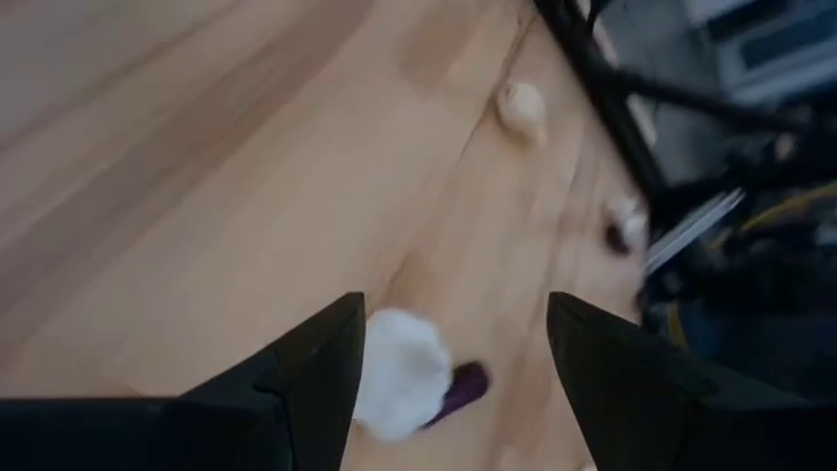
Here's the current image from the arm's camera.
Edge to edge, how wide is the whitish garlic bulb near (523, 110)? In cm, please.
4.4 cm
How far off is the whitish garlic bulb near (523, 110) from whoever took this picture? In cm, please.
35.8 cm
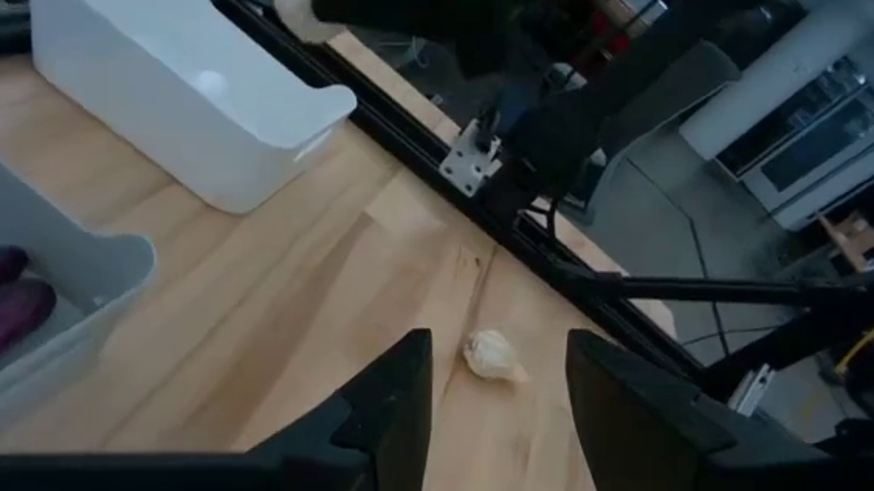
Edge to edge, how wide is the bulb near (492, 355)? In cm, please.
4.2 cm
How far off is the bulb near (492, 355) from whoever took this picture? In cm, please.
42.5 cm
